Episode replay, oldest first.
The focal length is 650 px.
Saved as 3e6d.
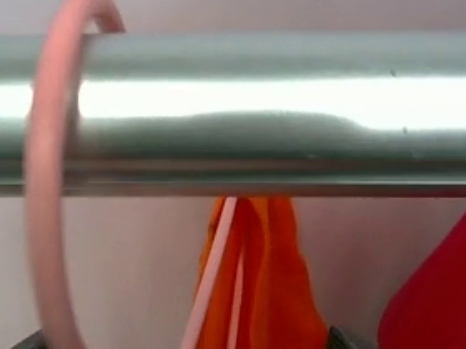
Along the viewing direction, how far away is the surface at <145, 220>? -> 47.0 cm.
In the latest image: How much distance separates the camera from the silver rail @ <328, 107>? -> 7.3 cm.
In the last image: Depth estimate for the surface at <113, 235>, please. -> 47.9 cm.
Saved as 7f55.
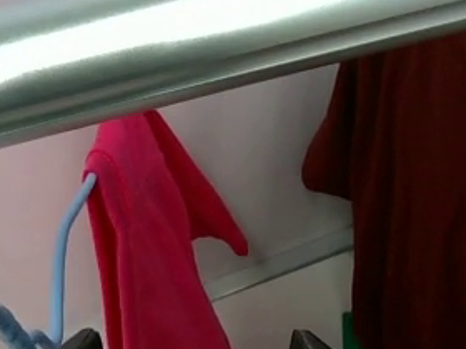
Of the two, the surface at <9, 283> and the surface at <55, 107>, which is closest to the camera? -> The surface at <55, 107>.
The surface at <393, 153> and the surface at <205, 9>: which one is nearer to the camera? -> The surface at <205, 9>.
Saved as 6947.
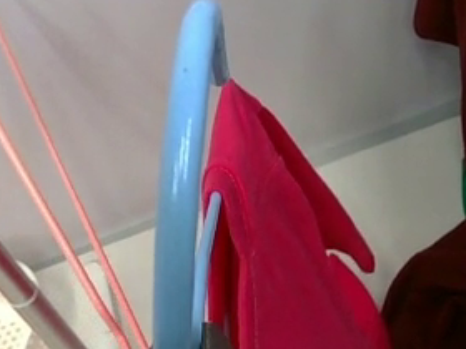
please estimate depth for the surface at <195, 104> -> 8.8 cm.
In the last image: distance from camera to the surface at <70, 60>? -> 62.1 cm.
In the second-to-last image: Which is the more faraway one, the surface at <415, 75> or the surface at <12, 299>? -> The surface at <12, 299>.
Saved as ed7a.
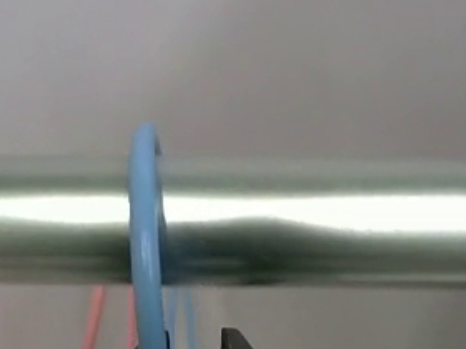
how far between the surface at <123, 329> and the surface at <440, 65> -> 29.8 cm.
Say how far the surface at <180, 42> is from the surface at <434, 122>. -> 16.4 cm.
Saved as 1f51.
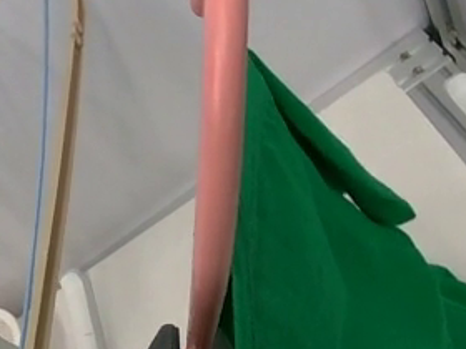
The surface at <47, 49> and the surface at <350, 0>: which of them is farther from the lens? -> The surface at <350, 0>.
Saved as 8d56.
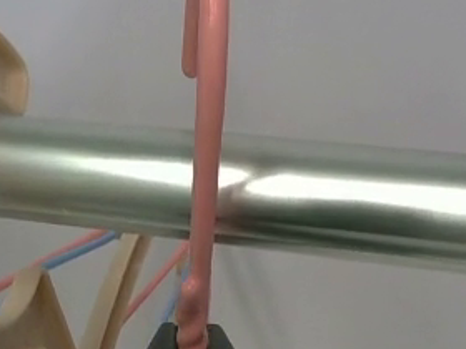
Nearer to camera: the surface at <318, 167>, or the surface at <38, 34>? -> The surface at <318, 167>.
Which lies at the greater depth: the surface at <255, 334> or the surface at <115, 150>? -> The surface at <255, 334>.
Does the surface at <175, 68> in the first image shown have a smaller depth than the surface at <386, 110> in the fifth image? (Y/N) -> Y.
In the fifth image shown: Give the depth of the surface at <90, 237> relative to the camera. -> 83.7 cm.
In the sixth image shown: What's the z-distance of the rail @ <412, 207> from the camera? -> 9.9 cm.
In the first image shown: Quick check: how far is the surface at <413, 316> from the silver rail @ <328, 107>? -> 38.2 cm.
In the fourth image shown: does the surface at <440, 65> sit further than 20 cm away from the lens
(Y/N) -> Y.
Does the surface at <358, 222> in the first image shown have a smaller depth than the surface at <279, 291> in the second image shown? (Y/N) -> Y.
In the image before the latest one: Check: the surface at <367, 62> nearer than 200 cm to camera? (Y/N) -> Y.
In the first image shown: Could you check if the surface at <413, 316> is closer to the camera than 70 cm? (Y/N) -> Y.
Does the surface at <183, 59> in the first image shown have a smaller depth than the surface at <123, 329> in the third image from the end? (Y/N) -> Y.
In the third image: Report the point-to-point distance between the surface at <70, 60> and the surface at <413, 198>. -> 38.5 cm.
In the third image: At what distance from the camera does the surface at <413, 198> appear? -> 71.9 cm.
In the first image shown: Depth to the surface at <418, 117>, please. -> 7.4 cm.
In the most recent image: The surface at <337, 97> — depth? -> 39.9 cm.
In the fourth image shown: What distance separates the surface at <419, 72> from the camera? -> 38.9 cm.
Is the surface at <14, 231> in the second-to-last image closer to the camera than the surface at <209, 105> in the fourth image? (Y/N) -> N.
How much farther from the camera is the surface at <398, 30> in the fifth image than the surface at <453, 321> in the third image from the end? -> 27.2 cm.
